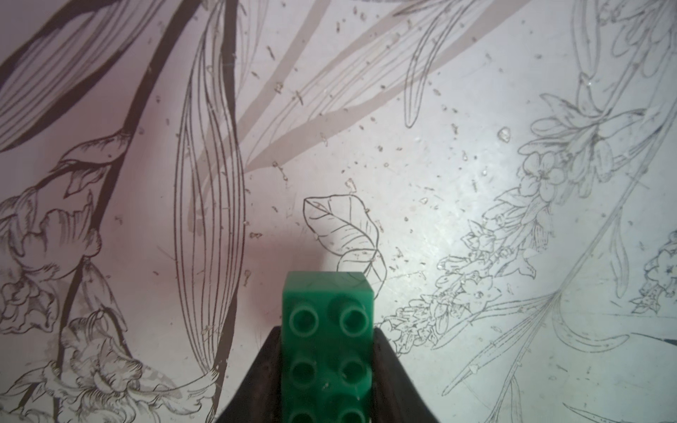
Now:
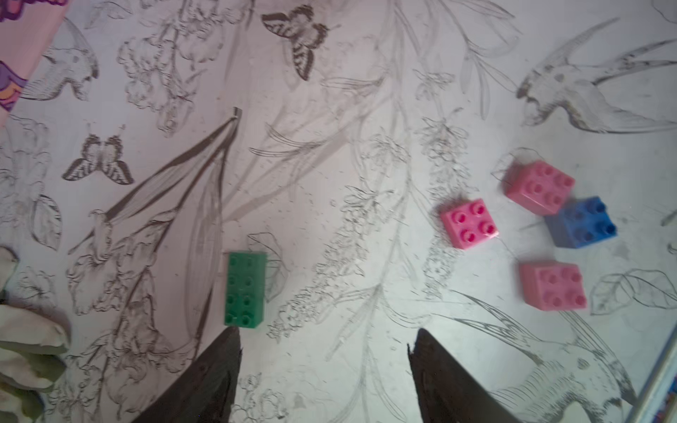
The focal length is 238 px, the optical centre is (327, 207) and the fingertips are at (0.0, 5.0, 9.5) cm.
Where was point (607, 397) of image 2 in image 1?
out of view
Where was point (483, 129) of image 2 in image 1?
out of view
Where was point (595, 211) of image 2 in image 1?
out of view
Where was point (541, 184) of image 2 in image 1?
out of view
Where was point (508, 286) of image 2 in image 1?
out of view
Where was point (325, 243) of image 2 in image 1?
[472, 219]
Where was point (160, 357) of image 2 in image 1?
[154, 396]
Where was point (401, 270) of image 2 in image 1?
[604, 269]
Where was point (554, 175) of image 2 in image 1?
out of view
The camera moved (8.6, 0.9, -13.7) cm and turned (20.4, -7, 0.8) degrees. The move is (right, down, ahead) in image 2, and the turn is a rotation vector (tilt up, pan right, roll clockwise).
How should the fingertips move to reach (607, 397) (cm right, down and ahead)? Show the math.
In image 1: out of view, so can't triangulate
Estimated depth ≈ 19.3 cm
Right of the camera ≈ 22.8 cm
Down from the camera ≈ 14.4 cm
From the fingertips = (right, down, depth) − fingertips = (22.8, 14.4, 19.3) − (0.0, 5.0, 9.5) = (22.8, 9.4, 9.8) cm
Is that point where the fingertips would close? no
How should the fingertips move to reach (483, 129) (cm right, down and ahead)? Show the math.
In image 1: out of view, so can't triangulate
Estimated depth ≈ 22.5 cm
Right of the camera ≈ 14.8 cm
Down from the camera ≈ -6.9 cm
From the fingertips = (right, down, depth) − fingertips = (14.8, -6.9, 22.5) − (0.0, 5.0, 9.5) = (14.8, -11.9, 13.0) cm
Is that point where the fingertips would close? no
